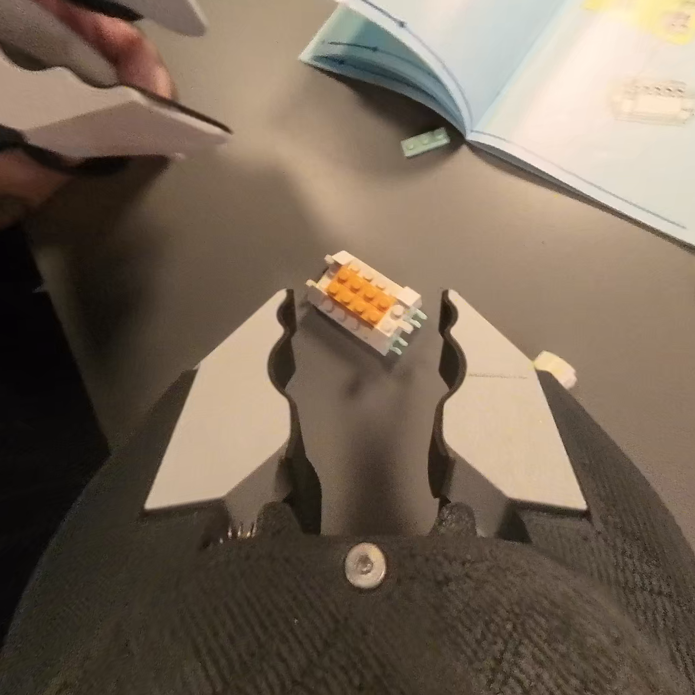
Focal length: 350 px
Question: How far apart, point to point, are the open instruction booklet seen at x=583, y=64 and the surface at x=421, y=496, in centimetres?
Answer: Looks like 23.4 cm.

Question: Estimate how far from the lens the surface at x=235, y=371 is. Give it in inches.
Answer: The depth is 3.7 in.

